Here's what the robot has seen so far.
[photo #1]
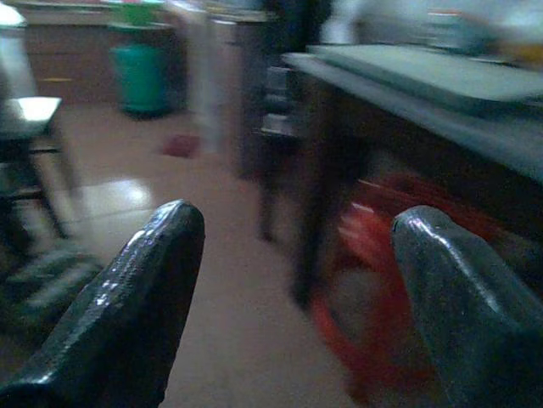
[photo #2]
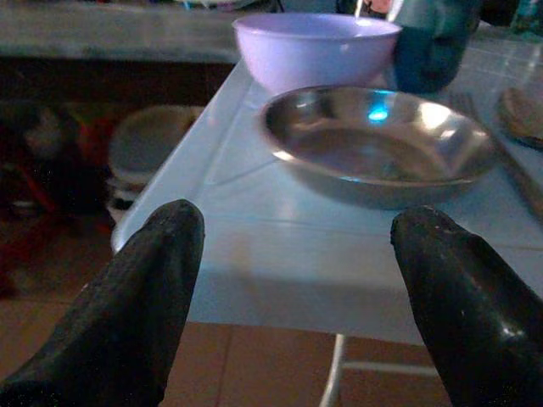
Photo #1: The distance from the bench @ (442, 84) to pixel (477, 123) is 76 millimeters.
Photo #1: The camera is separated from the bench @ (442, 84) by 435 millimeters.
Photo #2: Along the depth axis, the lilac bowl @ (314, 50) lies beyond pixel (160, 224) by 159 millimeters.
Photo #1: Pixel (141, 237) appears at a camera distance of 78 millimeters.
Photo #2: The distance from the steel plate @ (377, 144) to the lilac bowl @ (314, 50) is 80 millimeters.
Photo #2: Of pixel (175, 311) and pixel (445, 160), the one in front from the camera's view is pixel (175, 311).
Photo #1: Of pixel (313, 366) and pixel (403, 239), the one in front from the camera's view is pixel (403, 239).
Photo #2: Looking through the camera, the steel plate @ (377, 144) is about 239 millimeters away.
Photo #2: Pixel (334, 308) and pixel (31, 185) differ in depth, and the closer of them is pixel (334, 308).
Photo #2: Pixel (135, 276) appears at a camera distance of 63 millimeters.
